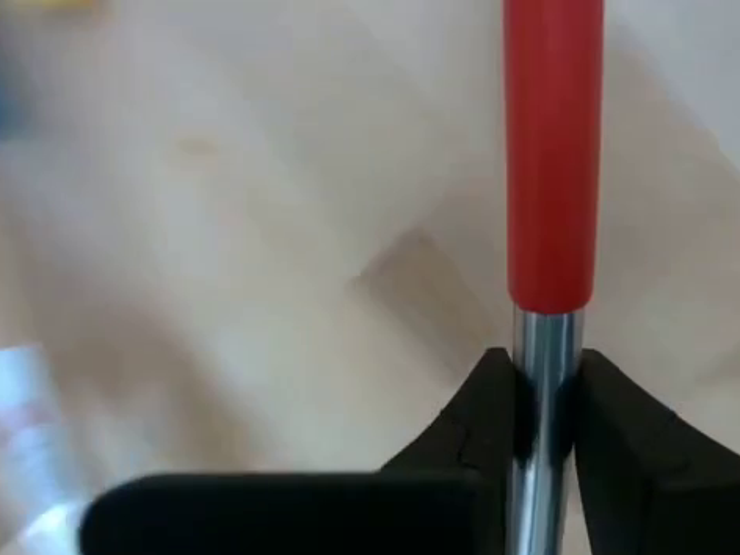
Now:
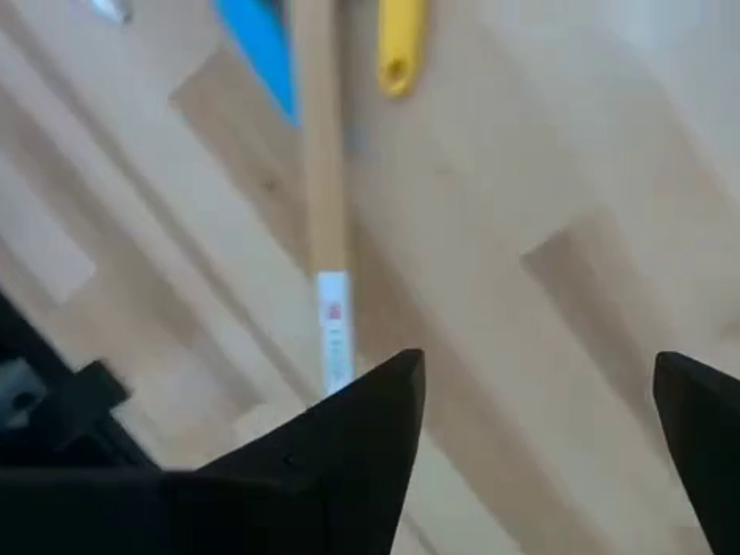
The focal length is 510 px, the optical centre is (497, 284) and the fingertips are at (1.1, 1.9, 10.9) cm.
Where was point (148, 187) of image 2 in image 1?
out of view
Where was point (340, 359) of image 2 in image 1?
[59, 487]
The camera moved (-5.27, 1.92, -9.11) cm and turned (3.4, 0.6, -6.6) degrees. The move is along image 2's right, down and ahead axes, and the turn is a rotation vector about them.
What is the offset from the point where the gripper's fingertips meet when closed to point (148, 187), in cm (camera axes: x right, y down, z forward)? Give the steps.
Match in image 1: out of view, so can't triangulate
Estimated depth ≈ 24.2 cm
Right of the camera ≈ -16.8 cm
Down from the camera ≈ -4.6 cm
From the fingertips = (right, down, depth) - fingertips = (-16.8, -4.6, 24.2) - (1.1, 1.9, 10.9) = (-17.9, -6.5, 13.3) cm
Between the fingers? no
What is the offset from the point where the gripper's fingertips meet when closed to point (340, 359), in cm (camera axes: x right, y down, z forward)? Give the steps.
Match in image 1: (59, 487)
Lens distortion: small
Corrected for the turn = (59, 487) rotated by (-3.4, -0.6, 6.6) degrees = (16, 471)
Parallax in x = 16 - 340 = -324 px
Pixels from centre = 16 - 497 = -481 px
Depth = (focal length · move right - pixels from centre · move ahead) / parallax = (510 · (-5.27) - (-481) · (-9.11)) / (-324) = (-2687.7 - 4381.91) / (-324) = -7069.61 / (-324) = 21.8 cm
Right of the camera = (x - centre x) · depth / focal length = (340 - 497) · 21.8 / 510 = -6.7 cm
Down from the camera = (y - centre y) · depth / focal length = (359 - 284) · 21.8 / 510 = 3.2 cm
From the fingertips = (right, down, depth) - fingertips = (-6.7, 3.2, 21.8) - (1.1, 1.9, 10.9) = (-7.8, 1.3, 10.9) cm
Between the fingers? no
